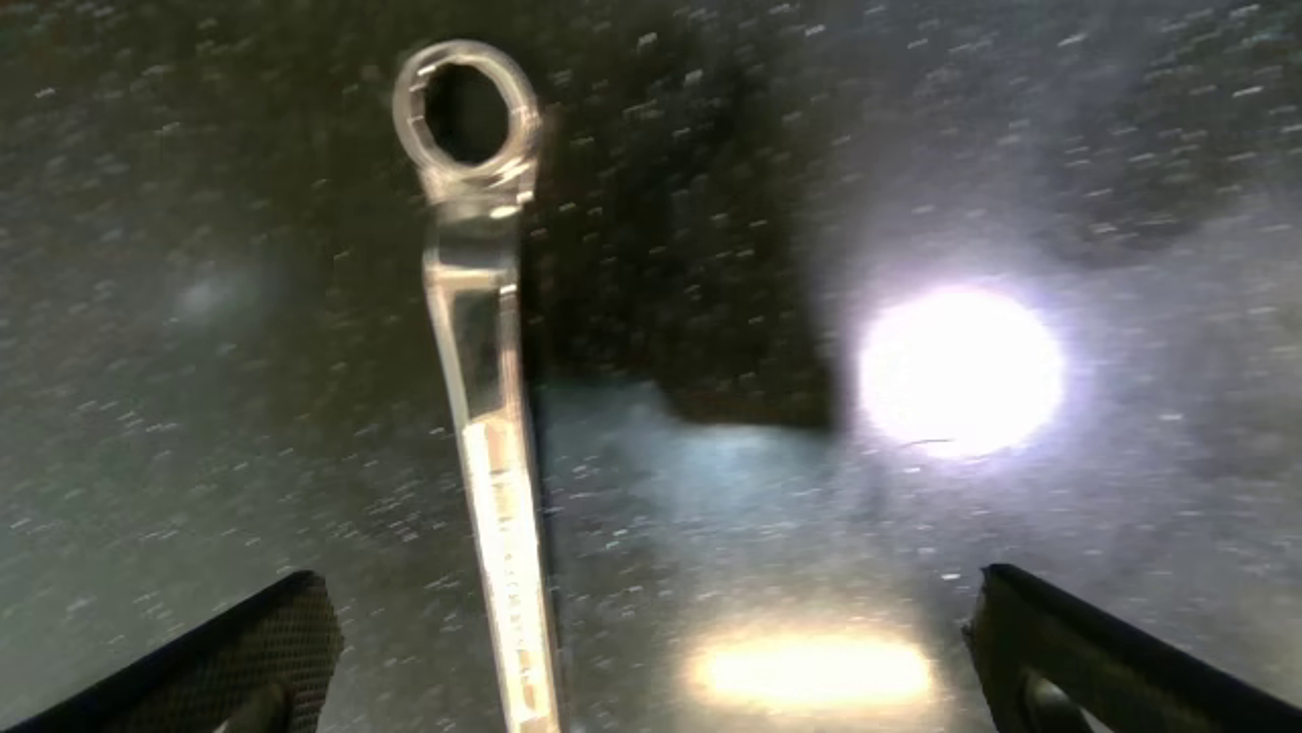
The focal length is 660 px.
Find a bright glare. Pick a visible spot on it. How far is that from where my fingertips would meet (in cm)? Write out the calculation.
Where the fingertips would meet: pixel (638, 612), depth ≈ 9.6 cm
Bright glare: pixel (957, 367), depth ≈ 12.4 cm
Ahead = object depth - fingertip depth = 12.4 - 9.6 = 2.8 cm
Right of the fingertips ≈ 6.0 cm
Down from the fingertips ≈ -3.6 cm
Straight-line distance = √(ahead² + right² + down²) = √(2.8² + 6.0² + (-3.6)²) = 7.5 cm
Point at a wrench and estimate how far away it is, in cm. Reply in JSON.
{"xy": [489, 406], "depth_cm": 12.9}
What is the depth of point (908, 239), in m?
0.117
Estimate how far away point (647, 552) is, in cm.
14.1
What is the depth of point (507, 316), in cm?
12.5
